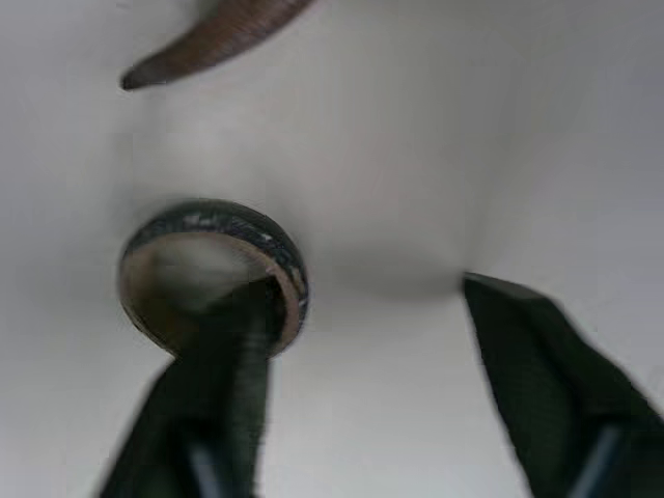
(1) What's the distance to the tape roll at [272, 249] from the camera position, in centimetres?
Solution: 9 centimetres.
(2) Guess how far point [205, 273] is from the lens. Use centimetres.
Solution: 10 centimetres.
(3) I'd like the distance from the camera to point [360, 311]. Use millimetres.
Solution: 102 millimetres.
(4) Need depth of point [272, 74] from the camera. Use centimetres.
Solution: 8 centimetres.
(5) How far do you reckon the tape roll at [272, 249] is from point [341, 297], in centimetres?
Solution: 2 centimetres.
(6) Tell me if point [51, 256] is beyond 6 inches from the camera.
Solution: No.
